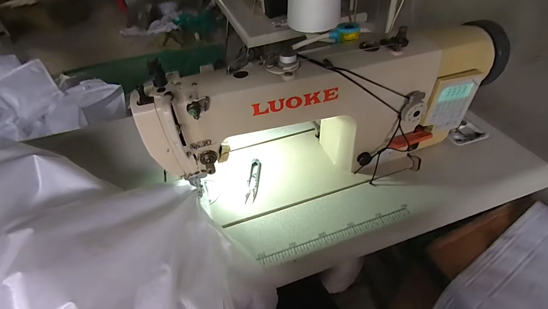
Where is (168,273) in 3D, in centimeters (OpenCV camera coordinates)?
(-14.8, 16.6, 38.3)

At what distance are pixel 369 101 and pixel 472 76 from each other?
175mm

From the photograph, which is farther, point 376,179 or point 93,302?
point 376,179

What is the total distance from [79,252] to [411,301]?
0.83 meters

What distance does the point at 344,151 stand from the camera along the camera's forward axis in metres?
0.51

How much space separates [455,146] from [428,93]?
0.19m

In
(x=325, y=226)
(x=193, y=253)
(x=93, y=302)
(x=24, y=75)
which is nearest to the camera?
(x=93, y=302)

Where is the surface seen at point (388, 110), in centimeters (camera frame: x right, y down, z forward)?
(19.5, -7.4, 46.5)

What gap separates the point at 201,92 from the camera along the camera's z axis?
0.35 m

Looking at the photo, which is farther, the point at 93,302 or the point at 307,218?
the point at 307,218

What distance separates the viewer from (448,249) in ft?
2.05

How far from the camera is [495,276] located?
0.57 meters

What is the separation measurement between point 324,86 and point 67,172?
1.586 ft

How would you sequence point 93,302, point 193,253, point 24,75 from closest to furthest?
point 93,302, point 193,253, point 24,75

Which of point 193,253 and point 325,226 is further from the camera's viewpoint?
point 325,226

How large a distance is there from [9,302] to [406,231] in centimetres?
54.7

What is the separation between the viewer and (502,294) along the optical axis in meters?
0.53

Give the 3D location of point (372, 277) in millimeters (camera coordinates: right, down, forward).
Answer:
(373, 466, 1038)

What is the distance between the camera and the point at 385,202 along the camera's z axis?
47.8 centimetres

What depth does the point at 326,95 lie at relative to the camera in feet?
1.29

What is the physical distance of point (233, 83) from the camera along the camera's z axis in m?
0.37

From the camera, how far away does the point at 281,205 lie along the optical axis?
489mm

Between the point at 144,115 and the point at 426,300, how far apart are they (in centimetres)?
76.9
